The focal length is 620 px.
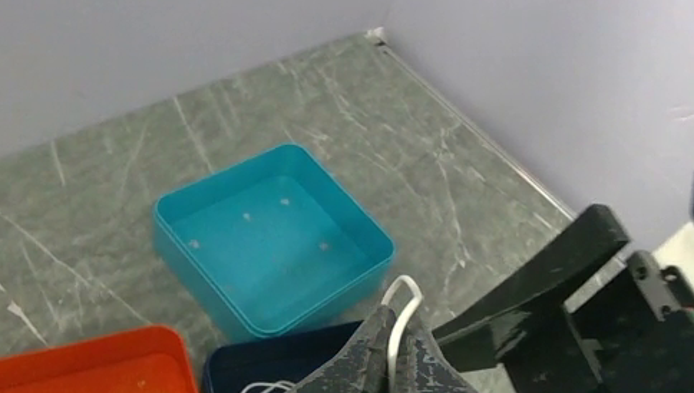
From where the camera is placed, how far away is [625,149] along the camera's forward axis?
796 millimetres

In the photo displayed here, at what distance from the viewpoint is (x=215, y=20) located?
2.508ft

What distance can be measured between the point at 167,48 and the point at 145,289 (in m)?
0.283

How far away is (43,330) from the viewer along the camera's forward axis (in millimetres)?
574

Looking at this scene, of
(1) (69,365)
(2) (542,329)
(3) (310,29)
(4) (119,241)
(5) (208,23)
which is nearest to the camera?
(2) (542,329)

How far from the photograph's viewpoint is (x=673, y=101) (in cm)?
72.4

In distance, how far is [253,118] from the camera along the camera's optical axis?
80.4 cm

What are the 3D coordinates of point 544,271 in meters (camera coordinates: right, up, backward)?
(0.085, -0.032, -0.258)

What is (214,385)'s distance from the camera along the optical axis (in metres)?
0.540

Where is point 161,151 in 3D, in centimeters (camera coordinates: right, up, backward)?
(-20.7, 4.9, -73.7)

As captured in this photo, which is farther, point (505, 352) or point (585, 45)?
point (585, 45)

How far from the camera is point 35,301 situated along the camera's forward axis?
0.589 metres

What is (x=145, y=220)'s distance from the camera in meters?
0.672

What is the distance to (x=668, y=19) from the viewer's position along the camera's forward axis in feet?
2.270

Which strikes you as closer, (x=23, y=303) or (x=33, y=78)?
(x=23, y=303)

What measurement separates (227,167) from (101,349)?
0.273m

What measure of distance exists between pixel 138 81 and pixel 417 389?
71.3cm

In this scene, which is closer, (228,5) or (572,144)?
(228,5)

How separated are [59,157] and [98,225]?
9.8 cm

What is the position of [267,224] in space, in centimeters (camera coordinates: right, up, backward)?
(-8.6, -3.2, -70.2)

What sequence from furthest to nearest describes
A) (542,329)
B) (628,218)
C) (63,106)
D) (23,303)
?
(628,218) > (63,106) > (23,303) > (542,329)

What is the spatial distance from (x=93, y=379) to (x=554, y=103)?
655mm

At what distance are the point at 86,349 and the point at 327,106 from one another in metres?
0.451
